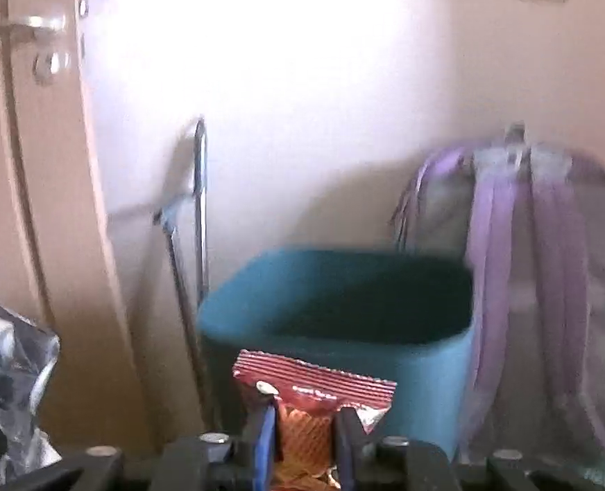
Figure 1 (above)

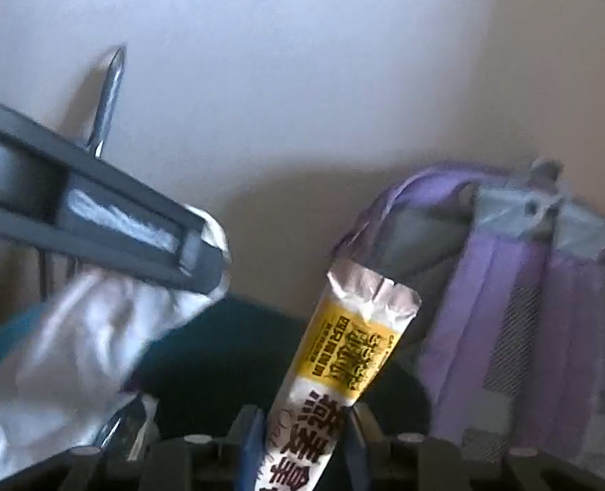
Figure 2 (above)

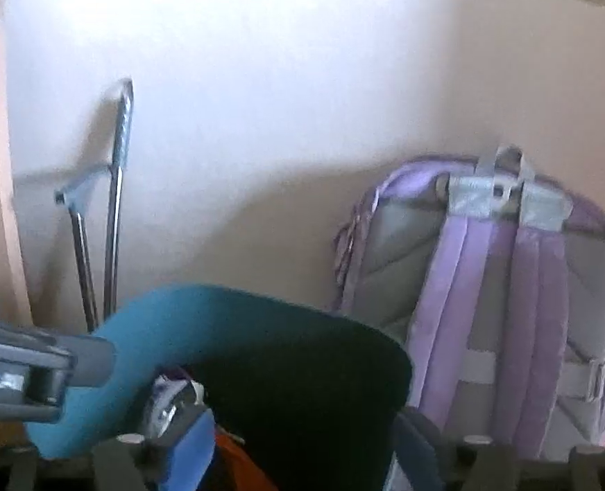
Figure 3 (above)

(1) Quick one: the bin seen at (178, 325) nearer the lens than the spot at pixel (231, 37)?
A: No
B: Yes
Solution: B
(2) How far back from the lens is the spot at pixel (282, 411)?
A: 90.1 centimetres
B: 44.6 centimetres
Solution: B
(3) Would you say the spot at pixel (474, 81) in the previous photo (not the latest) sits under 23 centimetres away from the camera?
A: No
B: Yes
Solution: A
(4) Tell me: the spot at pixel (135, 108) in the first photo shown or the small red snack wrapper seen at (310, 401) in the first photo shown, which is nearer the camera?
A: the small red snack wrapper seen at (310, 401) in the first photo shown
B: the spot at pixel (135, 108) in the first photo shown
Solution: A
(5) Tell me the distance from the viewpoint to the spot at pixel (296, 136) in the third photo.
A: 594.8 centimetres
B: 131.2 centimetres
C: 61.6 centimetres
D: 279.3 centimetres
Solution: C
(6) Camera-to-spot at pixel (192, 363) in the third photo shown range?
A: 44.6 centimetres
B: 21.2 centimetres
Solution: A
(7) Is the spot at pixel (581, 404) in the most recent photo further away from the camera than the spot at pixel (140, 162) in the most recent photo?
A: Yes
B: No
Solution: B
